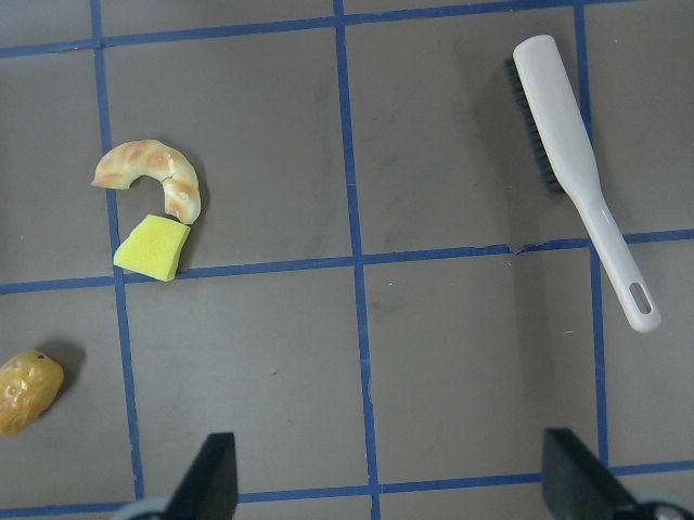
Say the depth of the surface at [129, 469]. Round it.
around 0.53 metres
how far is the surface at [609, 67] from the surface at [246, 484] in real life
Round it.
around 0.56 metres
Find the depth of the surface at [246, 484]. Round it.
around 0.52 metres
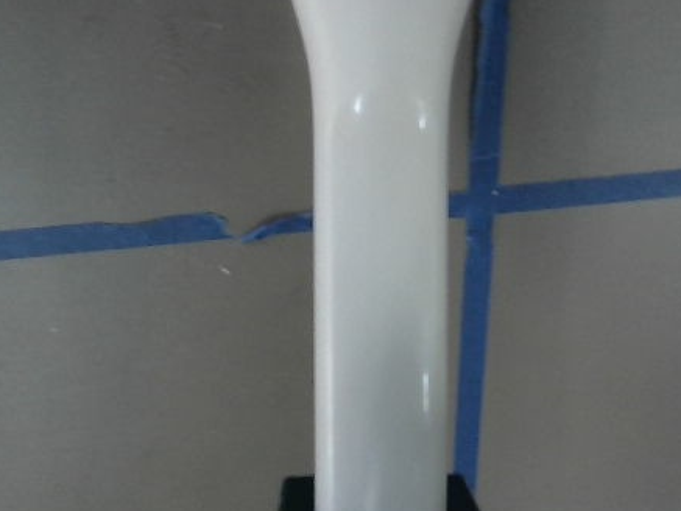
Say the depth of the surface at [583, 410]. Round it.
around 0.28 metres
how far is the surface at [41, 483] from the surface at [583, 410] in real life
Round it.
around 0.21 metres
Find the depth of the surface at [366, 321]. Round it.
around 0.13 metres
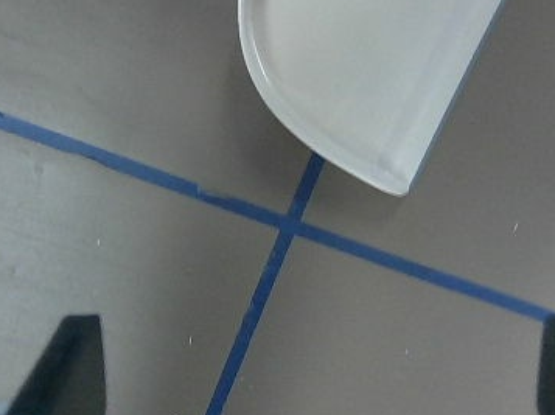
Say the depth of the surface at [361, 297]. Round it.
around 0.47 metres
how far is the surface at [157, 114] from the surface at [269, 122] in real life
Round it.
around 0.07 metres
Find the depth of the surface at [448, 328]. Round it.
around 0.49 metres
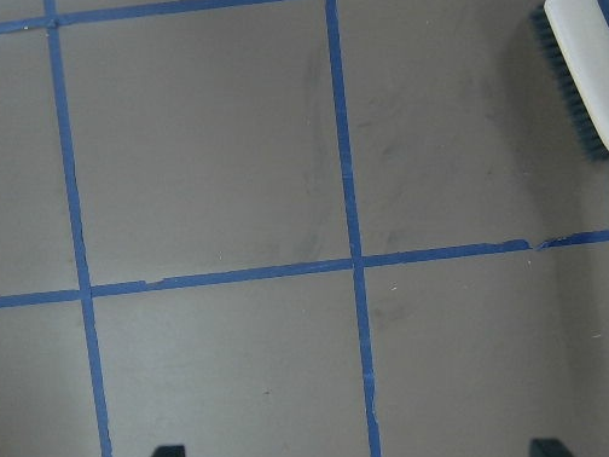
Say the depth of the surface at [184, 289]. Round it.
around 0.50 metres
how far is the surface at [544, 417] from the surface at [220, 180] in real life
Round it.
around 0.36 metres
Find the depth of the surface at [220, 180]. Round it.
around 0.50 metres
